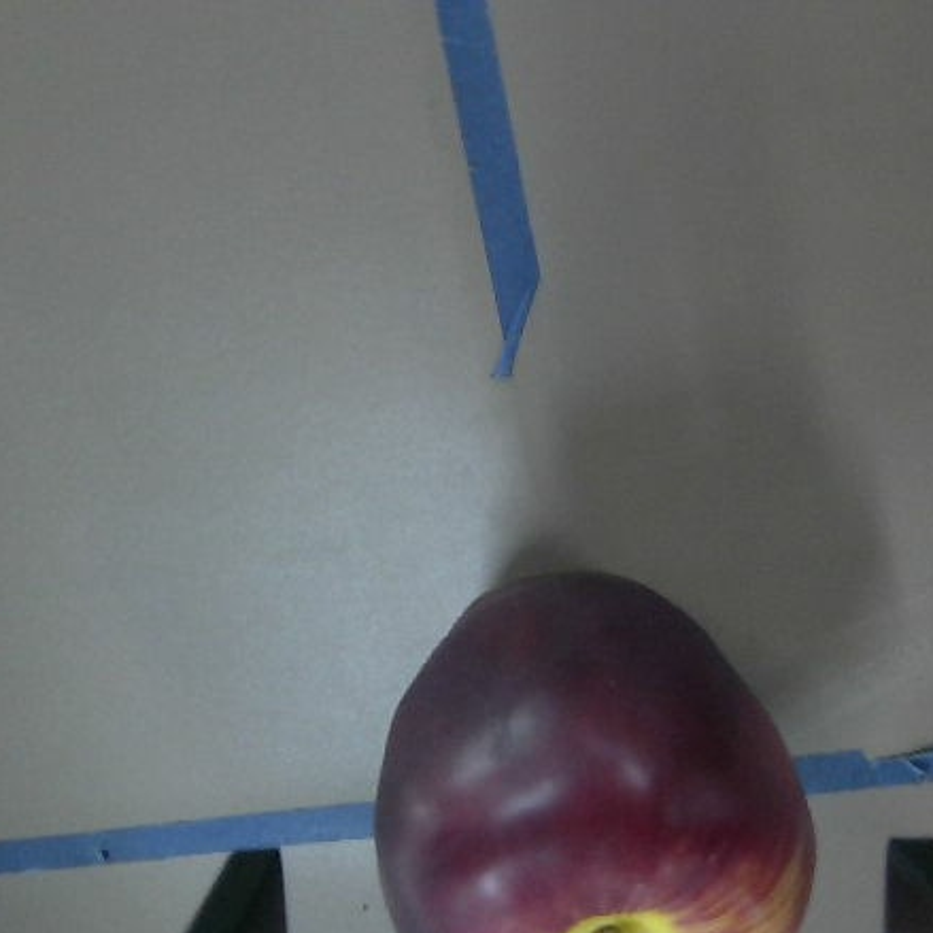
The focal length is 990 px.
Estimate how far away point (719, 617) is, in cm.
21.1
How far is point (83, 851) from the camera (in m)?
0.257
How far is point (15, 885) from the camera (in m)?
0.266
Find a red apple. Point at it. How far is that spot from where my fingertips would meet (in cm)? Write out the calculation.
Where the fingertips would meet: at (578, 866), depth ≈ 16.0 cm
Red apple: at (594, 827), depth ≈ 15.6 cm
Forward = object depth - fingertip depth = 15.6 - 16.0 = -0.4 cm
Right of the fingertips ≈ 0.2 cm
Down from the fingertips ≈ -0.8 cm
Distance = √(forward² + right² + down²) = √((-0.4)² + 0.2² + (-0.8)²) = 0.9 cm
